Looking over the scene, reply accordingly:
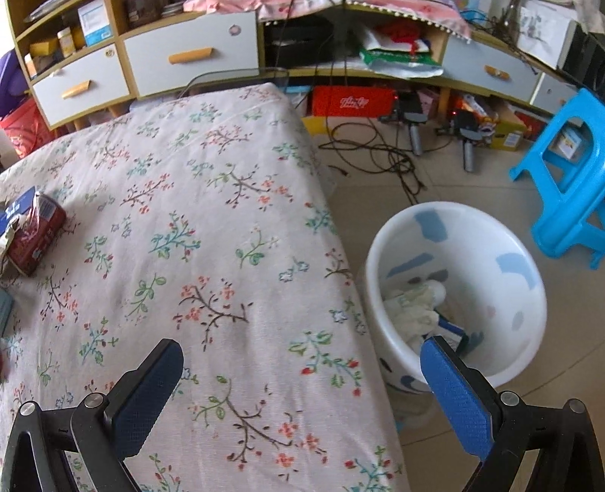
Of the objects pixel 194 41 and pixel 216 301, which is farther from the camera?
pixel 194 41

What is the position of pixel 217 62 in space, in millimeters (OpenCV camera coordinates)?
(-206, -480, 507)

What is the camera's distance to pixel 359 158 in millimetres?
688

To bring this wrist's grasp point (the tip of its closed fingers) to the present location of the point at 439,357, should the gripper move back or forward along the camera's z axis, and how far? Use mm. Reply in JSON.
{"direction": "back", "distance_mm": 45}

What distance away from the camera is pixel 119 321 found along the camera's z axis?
0.17 meters

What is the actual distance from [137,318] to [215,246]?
89 mm

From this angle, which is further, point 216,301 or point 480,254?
point 480,254

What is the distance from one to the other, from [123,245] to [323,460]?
24.8 centimetres

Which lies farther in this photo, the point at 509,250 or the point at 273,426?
the point at 509,250

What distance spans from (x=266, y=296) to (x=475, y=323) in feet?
0.84

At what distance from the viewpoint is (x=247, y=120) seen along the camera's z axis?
267 mm

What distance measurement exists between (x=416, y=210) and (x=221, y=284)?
18.7 centimetres

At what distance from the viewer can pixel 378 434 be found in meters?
0.13

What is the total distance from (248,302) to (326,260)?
63mm

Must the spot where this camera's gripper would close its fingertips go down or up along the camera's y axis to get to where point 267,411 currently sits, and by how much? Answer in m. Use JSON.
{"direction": "down", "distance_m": 0.067}

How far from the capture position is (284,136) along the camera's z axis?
0.834ft

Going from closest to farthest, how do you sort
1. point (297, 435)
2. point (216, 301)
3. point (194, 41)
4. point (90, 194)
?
point (297, 435) < point (216, 301) < point (90, 194) < point (194, 41)

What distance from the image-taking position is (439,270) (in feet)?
0.98

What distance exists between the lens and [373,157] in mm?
691

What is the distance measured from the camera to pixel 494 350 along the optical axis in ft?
0.65

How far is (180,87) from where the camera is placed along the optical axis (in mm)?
546

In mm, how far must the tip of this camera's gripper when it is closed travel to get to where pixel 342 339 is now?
46

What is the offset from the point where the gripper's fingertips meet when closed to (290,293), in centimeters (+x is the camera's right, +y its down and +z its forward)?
(-0.7, -0.8, 4.8)

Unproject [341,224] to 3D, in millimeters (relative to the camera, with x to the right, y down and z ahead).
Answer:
(93, -62, 571)

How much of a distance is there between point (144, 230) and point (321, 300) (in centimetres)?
17.5

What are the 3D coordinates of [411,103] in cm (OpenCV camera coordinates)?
(35.8, -47.3, 67.5)

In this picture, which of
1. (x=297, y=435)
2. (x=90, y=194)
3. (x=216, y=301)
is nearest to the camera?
(x=297, y=435)
